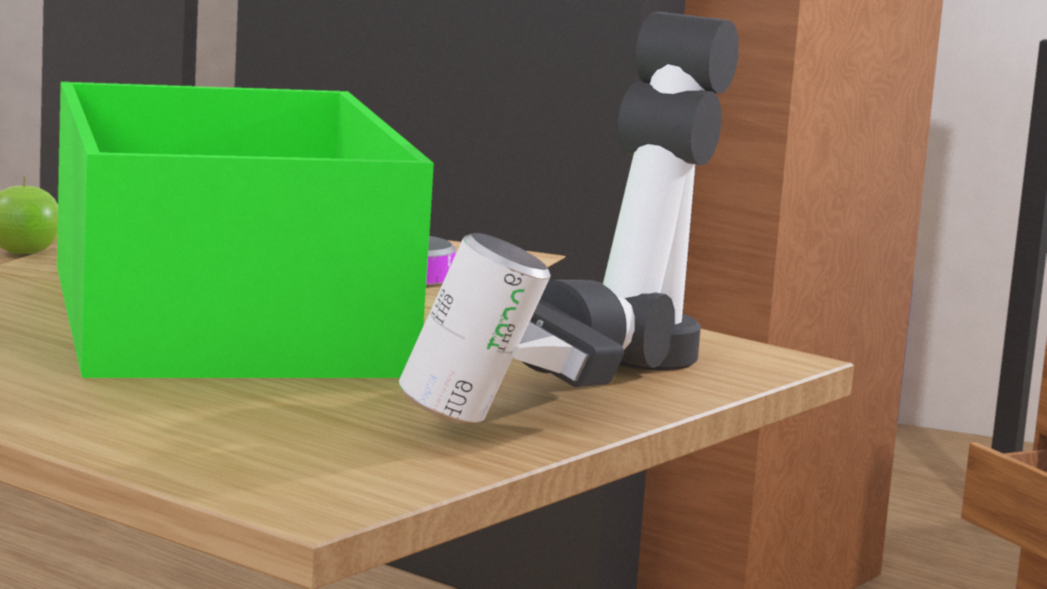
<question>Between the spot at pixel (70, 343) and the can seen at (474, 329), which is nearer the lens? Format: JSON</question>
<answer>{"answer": "can seen at (474, 329)"}</answer>
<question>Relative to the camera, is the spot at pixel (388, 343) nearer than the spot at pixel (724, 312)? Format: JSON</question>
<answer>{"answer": true}</answer>
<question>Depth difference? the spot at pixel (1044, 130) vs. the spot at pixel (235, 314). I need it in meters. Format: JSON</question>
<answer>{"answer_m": 1.94}</answer>
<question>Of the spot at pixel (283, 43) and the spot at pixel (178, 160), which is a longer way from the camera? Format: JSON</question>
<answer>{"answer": "spot at pixel (283, 43)"}</answer>
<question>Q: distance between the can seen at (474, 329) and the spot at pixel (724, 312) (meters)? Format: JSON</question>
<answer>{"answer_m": 1.56}</answer>
